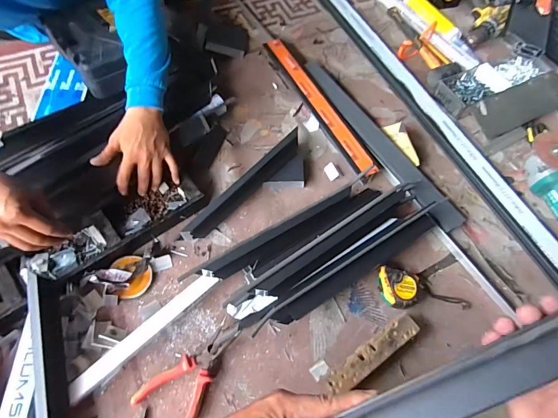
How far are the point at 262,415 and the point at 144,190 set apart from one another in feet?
1.662

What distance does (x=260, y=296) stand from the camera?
0.620 meters

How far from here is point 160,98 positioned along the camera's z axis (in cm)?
68.4

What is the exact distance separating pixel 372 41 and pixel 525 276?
2.196ft

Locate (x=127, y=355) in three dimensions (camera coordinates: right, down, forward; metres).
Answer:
(-0.247, 0.238, 0.591)

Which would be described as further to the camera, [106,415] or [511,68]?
[511,68]

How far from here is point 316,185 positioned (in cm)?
79.1

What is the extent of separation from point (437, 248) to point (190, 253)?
491 millimetres

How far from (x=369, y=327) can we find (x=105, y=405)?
45.2cm

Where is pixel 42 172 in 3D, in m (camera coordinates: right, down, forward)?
(-0.432, -0.067, 0.668)

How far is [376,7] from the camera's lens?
105.7cm

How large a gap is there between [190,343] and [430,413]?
413mm

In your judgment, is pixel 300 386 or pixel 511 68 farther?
pixel 511 68

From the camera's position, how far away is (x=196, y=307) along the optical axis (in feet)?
2.144

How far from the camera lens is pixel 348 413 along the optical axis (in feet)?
1.060

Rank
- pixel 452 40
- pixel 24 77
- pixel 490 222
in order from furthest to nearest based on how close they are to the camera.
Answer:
pixel 452 40 → pixel 24 77 → pixel 490 222

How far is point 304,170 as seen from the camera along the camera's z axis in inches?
30.65

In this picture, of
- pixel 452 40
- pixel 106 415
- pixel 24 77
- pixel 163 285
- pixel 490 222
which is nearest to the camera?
pixel 106 415

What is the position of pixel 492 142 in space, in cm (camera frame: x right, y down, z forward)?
(49.6, -15.5, 84.4)

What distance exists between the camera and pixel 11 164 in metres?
0.681

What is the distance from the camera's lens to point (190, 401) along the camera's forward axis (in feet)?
1.871

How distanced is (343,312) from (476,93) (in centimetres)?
63.2

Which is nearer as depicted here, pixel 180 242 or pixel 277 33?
pixel 180 242
